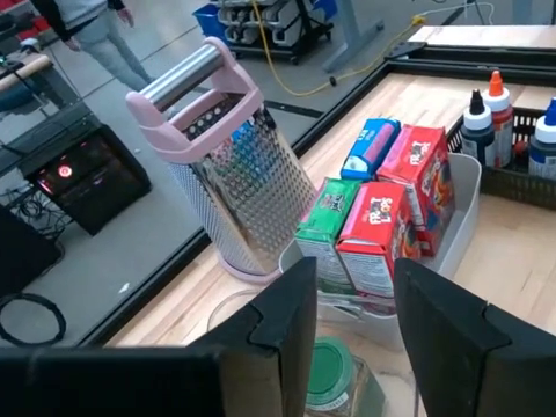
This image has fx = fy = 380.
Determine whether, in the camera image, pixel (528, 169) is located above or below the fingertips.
above
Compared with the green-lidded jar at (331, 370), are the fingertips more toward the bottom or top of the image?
top
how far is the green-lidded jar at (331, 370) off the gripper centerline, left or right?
5 millimetres left
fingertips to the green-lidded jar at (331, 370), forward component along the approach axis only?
96 millimetres
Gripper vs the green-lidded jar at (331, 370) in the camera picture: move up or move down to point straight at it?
down
